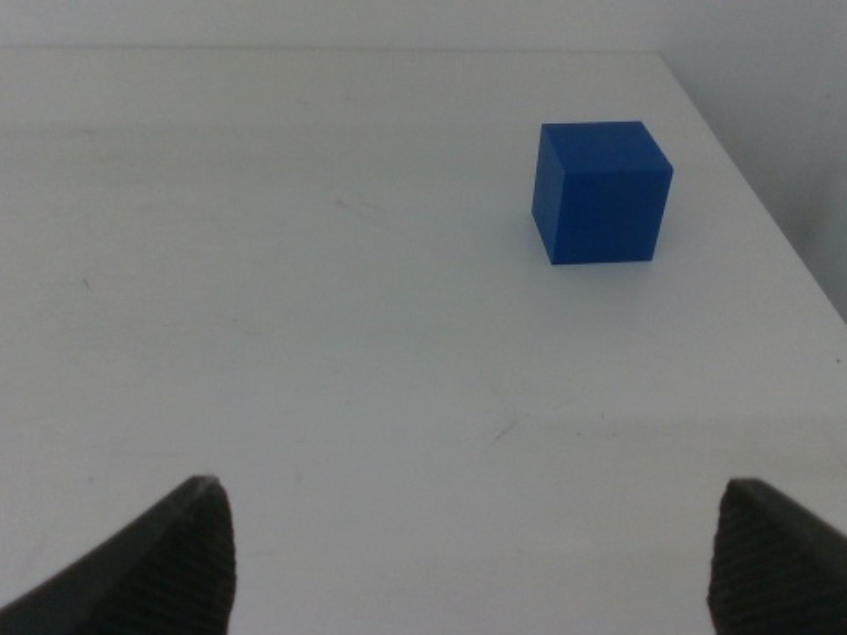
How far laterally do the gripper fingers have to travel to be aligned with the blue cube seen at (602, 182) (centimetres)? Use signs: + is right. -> +6.8
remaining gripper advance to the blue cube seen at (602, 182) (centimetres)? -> 25.6
